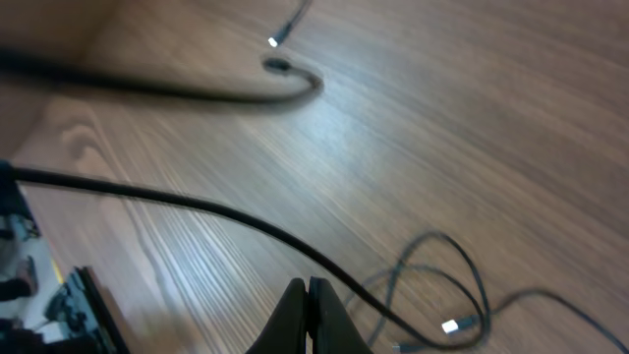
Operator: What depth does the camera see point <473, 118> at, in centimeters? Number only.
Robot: 33.9
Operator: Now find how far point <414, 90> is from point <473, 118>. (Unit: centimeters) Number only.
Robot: 7.3
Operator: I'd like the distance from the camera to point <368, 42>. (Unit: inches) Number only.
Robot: 16.1
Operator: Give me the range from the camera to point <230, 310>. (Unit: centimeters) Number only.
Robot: 40.6
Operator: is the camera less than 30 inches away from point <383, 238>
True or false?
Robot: true
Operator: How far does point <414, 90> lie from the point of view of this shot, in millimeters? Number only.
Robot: 371
